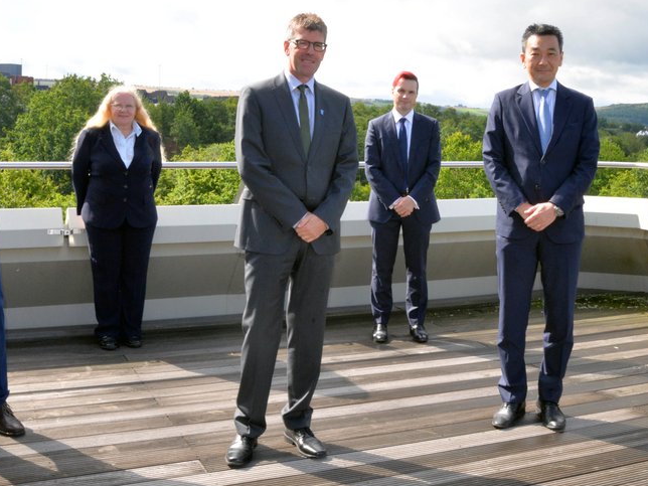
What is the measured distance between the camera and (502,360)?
387cm

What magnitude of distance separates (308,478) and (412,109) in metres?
2.83

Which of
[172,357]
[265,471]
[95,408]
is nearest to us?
[265,471]

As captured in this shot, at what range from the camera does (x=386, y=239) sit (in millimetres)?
5540

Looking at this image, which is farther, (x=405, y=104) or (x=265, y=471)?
(x=405, y=104)

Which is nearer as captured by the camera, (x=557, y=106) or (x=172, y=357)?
(x=557, y=106)

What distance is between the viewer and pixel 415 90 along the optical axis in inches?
214

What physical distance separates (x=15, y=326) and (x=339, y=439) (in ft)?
9.48

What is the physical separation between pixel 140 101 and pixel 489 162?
8.56ft

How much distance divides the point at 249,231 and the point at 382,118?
2.24 metres

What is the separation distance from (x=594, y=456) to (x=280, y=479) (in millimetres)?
1219

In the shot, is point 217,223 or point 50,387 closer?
point 50,387

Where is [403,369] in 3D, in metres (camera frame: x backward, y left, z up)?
(-4.81, -0.44, -0.69)

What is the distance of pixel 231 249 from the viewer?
603 cm

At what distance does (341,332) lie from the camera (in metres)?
5.78

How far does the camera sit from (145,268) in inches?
220

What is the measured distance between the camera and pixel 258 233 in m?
3.42

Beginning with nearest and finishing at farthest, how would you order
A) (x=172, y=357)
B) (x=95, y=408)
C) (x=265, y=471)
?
(x=265, y=471) → (x=95, y=408) → (x=172, y=357)

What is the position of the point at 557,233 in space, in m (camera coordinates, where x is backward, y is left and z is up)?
(-3.70, -1.00, 0.04)

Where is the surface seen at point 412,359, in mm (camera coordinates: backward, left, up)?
(-5030, -501, -661)

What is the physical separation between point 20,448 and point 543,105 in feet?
8.40

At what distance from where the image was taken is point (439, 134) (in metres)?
5.41

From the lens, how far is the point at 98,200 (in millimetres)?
5385
